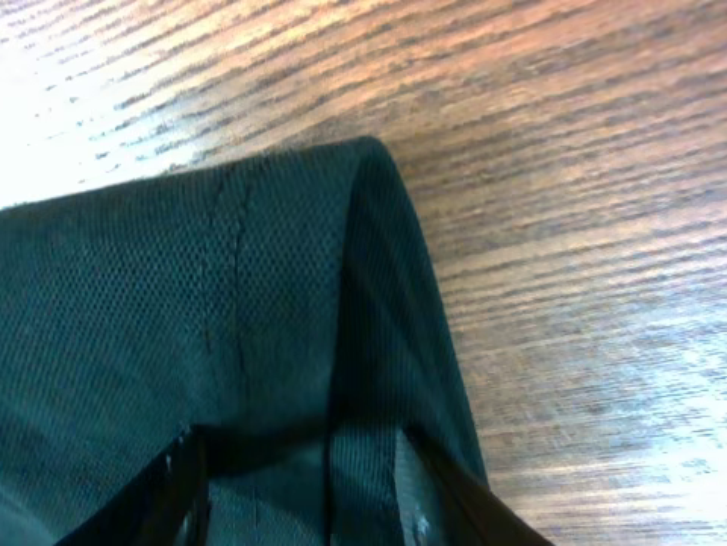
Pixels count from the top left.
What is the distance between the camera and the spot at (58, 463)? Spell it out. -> nine centimetres
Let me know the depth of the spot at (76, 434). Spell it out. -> nine centimetres
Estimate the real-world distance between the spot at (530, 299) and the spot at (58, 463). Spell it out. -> ten centimetres
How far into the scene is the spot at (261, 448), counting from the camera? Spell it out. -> nine centimetres
